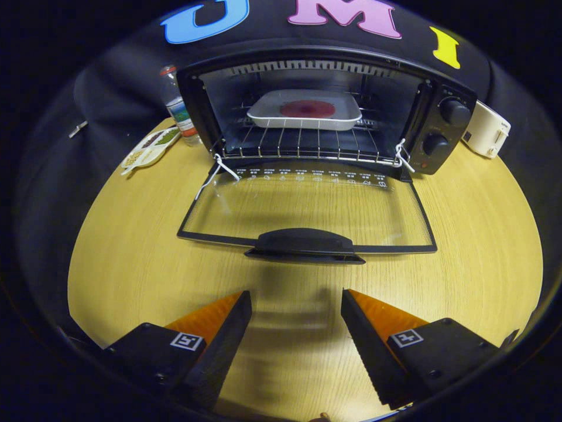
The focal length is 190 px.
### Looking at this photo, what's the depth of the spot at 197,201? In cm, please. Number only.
26.6

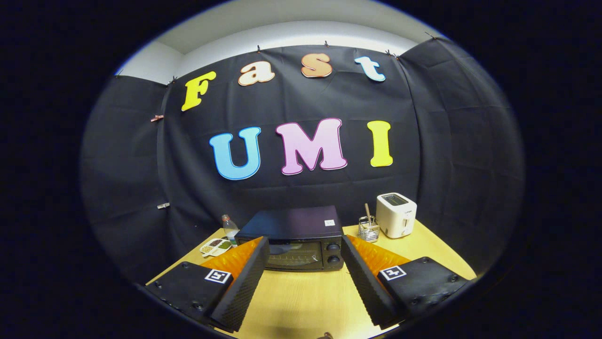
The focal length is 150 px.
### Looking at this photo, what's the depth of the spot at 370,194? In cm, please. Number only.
89.1

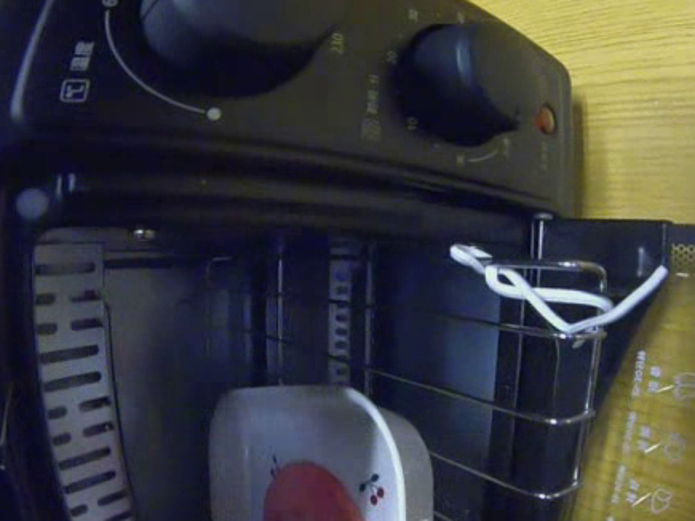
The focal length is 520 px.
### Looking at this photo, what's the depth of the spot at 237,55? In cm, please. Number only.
8.0

